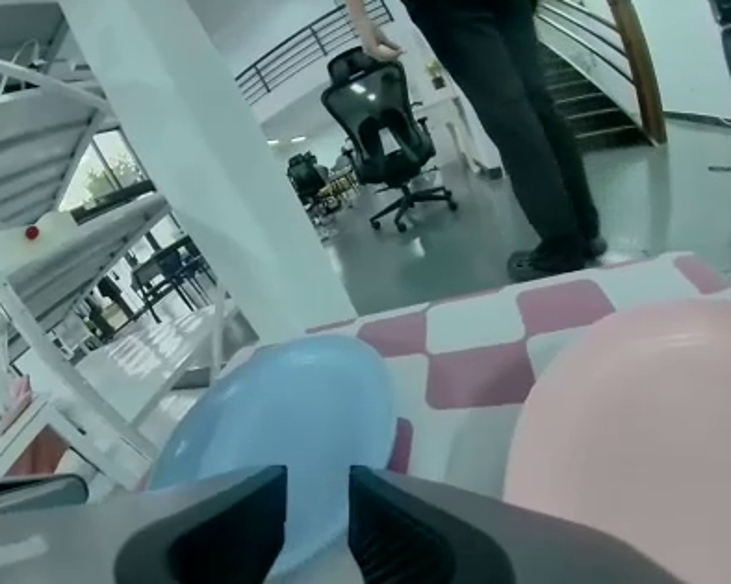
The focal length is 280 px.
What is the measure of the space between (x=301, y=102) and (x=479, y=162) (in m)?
5.121

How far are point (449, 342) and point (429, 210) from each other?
202.5cm

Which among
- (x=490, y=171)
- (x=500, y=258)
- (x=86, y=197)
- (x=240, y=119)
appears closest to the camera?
(x=240, y=119)

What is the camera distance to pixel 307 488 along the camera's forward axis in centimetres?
17.3

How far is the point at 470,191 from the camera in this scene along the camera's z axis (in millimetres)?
2138

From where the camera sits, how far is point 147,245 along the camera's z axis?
529.2 cm

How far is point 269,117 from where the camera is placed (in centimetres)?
591.0

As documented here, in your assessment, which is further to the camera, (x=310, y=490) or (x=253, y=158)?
(x=253, y=158)

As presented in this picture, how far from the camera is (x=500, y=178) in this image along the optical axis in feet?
7.046

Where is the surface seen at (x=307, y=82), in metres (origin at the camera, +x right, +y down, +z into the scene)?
(-1.101, -4.562, 5.334)

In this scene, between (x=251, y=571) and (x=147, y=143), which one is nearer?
(x=251, y=571)

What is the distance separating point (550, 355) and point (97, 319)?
633.6 cm

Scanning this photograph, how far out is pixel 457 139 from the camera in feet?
10.041

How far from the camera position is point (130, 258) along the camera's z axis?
190.62 inches

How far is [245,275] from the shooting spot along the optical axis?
0.686 meters

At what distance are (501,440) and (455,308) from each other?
0.520 feet

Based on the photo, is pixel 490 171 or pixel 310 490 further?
pixel 490 171

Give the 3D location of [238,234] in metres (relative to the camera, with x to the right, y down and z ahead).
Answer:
(-0.301, -0.145, 0.631)

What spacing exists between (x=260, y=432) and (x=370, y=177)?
1812 mm

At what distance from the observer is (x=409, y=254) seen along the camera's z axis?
159.2cm

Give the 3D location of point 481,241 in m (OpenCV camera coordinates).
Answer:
(0.577, -0.254, 1.381)

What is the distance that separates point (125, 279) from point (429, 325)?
656.1 centimetres

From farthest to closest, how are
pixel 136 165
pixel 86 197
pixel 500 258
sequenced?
1. pixel 136 165
2. pixel 86 197
3. pixel 500 258
